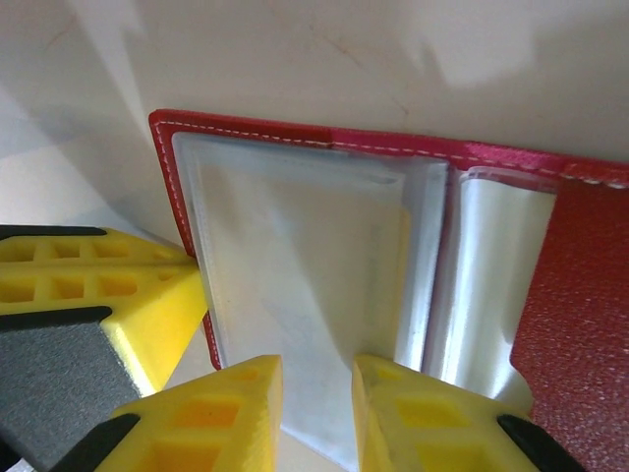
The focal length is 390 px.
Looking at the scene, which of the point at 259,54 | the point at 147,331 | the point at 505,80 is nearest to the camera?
the point at 505,80

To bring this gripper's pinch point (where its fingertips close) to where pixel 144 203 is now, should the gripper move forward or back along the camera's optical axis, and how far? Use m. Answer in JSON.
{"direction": "forward", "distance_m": 0.044}

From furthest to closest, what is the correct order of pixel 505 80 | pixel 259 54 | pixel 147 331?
pixel 147 331
pixel 259 54
pixel 505 80

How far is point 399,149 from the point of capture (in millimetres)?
74

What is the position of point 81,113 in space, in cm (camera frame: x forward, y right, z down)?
(13.6, -8.2, -4.4)

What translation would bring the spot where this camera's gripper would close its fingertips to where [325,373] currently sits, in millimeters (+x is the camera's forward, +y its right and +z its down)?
(12, 2, 4)

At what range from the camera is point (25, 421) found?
9.6 centimetres

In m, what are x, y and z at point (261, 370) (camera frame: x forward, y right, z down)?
(0.081, -0.011, 0.028)

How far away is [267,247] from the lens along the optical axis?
9.8 cm

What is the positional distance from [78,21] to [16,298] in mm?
83

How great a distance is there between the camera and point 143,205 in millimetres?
139

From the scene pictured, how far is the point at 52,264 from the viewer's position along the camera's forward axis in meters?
0.11

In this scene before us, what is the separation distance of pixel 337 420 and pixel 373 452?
1.95 inches

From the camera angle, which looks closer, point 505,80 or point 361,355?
point 505,80

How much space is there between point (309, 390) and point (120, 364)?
0.05 metres

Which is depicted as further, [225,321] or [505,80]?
[225,321]

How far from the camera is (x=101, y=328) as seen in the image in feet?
0.31

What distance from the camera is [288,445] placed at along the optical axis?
0.16m

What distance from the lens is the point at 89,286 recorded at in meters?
0.10

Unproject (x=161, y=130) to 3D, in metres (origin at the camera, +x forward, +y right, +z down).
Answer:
(0.108, -0.043, -0.030)

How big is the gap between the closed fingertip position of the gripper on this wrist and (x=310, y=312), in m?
0.01

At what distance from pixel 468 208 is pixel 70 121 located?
0.14 metres

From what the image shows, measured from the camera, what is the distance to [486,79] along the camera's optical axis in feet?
0.21

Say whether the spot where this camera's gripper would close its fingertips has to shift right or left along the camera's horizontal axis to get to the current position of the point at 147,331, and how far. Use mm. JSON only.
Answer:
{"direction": "left", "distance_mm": 47}

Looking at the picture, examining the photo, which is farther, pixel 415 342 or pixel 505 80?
pixel 415 342

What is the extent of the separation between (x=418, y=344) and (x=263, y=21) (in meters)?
0.08

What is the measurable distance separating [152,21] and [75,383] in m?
0.10
